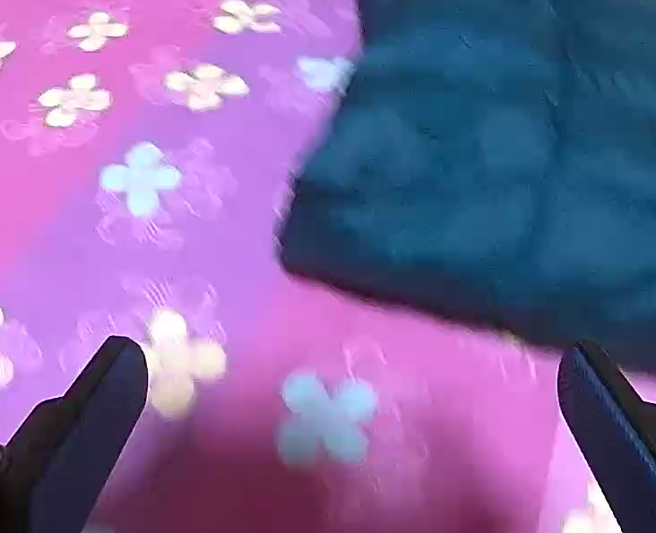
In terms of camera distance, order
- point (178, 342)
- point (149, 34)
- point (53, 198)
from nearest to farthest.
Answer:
point (178, 342)
point (53, 198)
point (149, 34)

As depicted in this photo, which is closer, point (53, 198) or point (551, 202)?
point (551, 202)

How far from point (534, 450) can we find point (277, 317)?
0.387 feet

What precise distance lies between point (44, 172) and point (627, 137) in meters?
0.269

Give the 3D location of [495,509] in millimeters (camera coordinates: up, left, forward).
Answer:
(-94, -62, 191)

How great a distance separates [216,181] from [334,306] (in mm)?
83

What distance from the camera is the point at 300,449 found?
0.644 feet

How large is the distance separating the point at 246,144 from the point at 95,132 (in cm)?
8.0

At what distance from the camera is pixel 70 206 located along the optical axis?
0.776 ft

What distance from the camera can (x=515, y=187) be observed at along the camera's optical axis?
0.188 meters

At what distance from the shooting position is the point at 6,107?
0.263 m

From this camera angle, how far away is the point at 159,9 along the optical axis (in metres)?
0.325

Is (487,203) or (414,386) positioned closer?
(487,203)

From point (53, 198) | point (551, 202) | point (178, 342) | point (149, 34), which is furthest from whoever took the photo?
point (149, 34)

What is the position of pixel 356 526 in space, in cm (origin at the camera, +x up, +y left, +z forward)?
(-9.4, -0.9, 18.3)

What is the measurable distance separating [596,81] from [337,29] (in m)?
0.178

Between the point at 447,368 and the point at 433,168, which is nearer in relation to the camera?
the point at 433,168

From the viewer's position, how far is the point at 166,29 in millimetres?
315

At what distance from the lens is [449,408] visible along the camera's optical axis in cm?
21.1

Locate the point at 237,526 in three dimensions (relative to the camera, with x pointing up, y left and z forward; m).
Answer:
(-0.092, 0.032, 0.178)

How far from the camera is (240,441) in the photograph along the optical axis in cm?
19.5

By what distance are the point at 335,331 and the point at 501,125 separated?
104 mm

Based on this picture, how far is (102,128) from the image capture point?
0.866 feet
